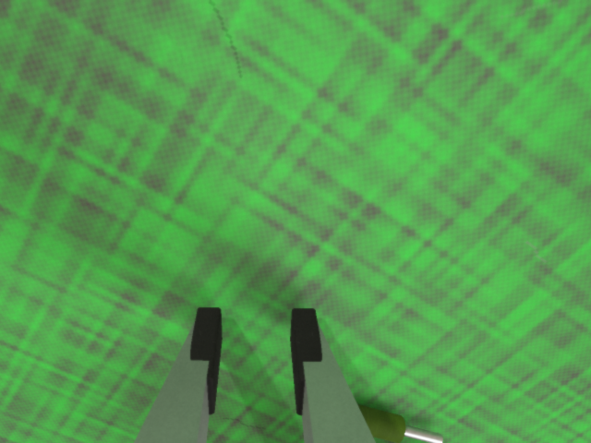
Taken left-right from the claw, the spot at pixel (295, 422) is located 15 mm right.
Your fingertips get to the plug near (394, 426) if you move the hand 50 mm right, 45 mm down and 3 mm back.
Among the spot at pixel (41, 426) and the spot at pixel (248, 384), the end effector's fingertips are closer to the spot at pixel (248, 384).
